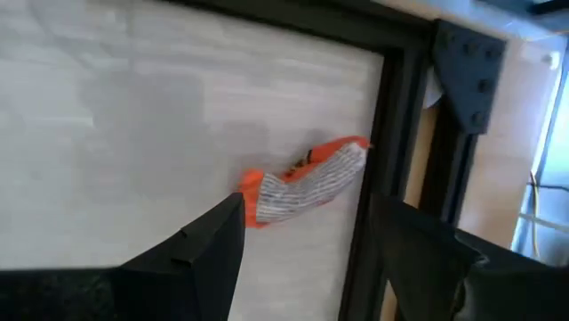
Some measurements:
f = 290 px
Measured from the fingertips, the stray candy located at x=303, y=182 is 47 mm away.
